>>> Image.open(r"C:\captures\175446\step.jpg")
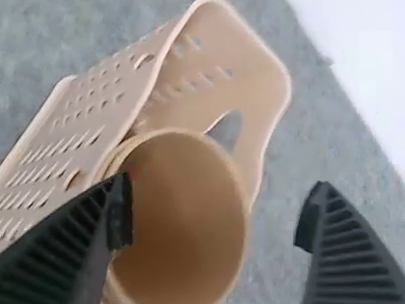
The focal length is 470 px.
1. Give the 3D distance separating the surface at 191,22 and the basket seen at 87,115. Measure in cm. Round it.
About 7 centimetres
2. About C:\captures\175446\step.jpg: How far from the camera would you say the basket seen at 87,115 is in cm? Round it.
About 24 centimetres
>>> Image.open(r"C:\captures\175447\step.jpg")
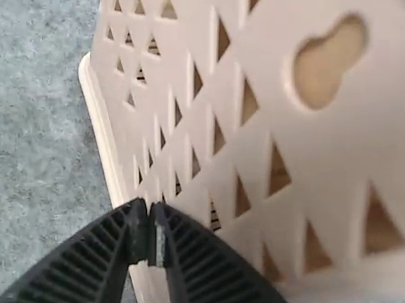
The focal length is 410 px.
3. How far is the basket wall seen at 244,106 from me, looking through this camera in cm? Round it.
About 9 centimetres
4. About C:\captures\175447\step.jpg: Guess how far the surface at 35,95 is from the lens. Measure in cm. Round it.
About 19 centimetres
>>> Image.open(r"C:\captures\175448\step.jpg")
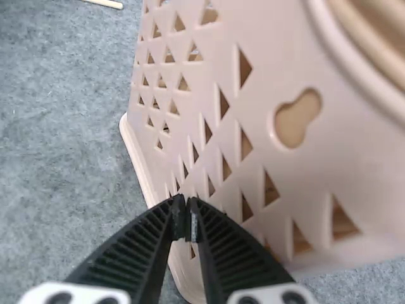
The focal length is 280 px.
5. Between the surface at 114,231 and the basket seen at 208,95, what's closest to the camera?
The basket seen at 208,95
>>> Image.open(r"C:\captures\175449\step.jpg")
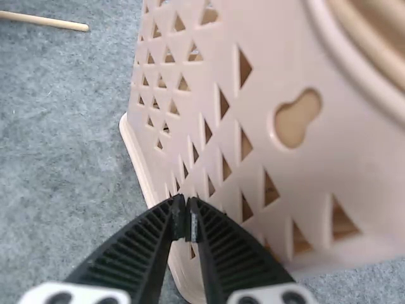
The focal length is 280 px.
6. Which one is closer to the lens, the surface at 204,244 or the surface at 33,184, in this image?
The surface at 204,244
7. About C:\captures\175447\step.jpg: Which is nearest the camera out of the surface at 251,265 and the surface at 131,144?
The surface at 251,265
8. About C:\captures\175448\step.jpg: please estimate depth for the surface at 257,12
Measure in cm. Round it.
About 8 centimetres
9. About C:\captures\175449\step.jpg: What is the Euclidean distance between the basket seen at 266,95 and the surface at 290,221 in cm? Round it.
About 4 centimetres
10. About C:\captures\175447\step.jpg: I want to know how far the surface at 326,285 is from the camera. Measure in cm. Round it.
About 8 centimetres
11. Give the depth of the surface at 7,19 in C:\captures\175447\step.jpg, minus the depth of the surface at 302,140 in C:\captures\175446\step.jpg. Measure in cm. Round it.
-29 centimetres
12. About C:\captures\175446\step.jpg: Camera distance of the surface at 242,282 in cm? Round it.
About 42 centimetres
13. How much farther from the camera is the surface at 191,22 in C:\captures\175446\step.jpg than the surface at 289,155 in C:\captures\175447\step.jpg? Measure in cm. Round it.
16 centimetres
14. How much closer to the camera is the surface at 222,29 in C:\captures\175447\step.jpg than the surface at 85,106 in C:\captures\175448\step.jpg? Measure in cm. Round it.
12 centimetres
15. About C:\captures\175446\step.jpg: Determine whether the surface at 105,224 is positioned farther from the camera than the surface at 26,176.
No
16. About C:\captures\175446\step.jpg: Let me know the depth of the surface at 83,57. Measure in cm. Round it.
About 35 centimetres
